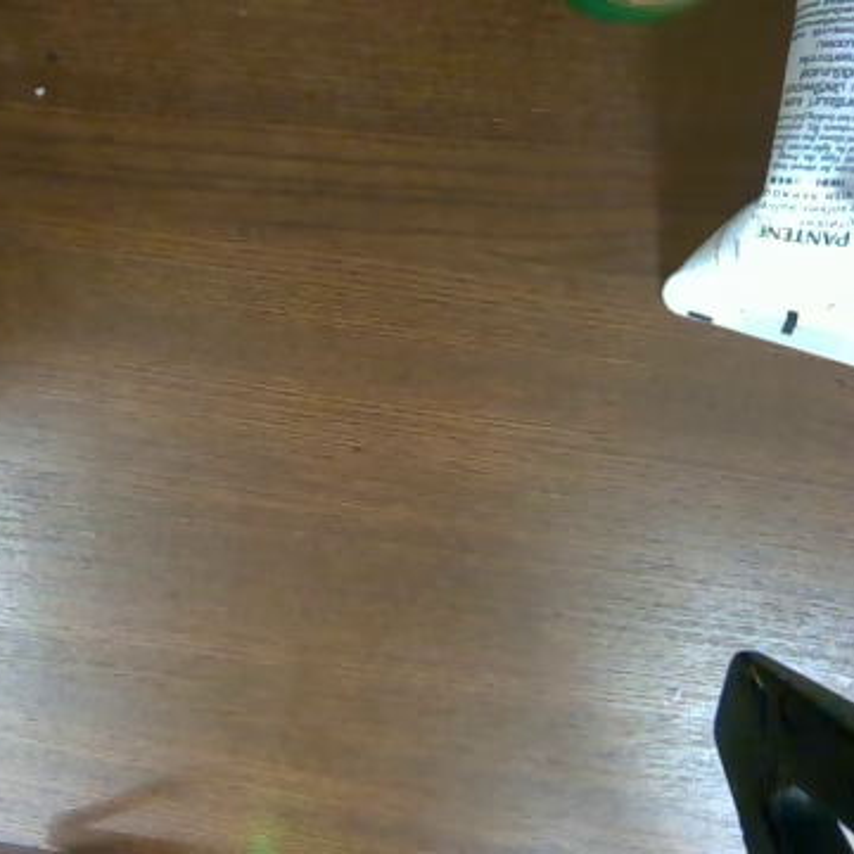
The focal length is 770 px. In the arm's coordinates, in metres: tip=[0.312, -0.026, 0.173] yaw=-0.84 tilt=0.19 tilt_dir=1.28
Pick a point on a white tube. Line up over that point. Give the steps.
White tube: at (812, 273)
Going straight down, the gripper lands at: (393, 373)
Offset right in the picture ≈ 0.113 m
Offset up in the picture ≈ 0.041 m
Picture right, in the arm's axes = (cos(yaw), sin(yaw)) = (cos(-0.84), sin(-0.84)) = (0.667, -0.745)
Picture up, in the arm's axes = (-sin(yaw), cos(yaw)) = (0.745, 0.667)
Move = offset right * picture right + offset up * picture up = 0.113 * (0.667, -0.745) + 0.041 * (0.745, 0.667) = (0.106, -0.057) m
Target = tip + move = (0.312, -0.026) + (0.106, -0.057) = (0.418, -0.083) m
Distance to move = sqrt(0.106^2 + (-0.057)^2) = 0.120 m
Lined up to begin with (within 0.02 m)? 0.120 >= 0.02, so no
